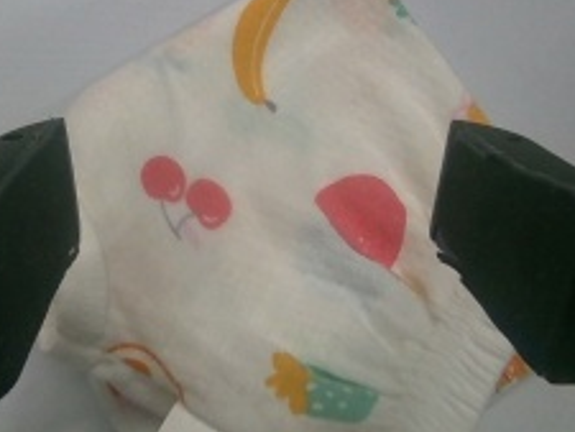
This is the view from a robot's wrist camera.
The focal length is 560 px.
1. depth of pixel 471,187
10.4 cm
2. Of pixel 195,308 and pixel 256,167, which one is farther from the camera?
Pixel 256,167
3. Find the real distance, not the image one, between pixel 256,167 and pixel 195,308.
5.4 cm
4. Is pixel 226,223 farther from the camera than pixel 476,251, or is it the other way around?
Pixel 226,223
5. What's the z-distance of pixel 208,272 from the camera?
15.0 cm
6. Give an estimate of the distance between pixel 476,251 and pixel 471,187.
1.1 cm
7. Pixel 208,272 to pixel 226,223, how far?
1.9 cm
8. Give me the range from the camera to pixel 328,57.
19.0 cm
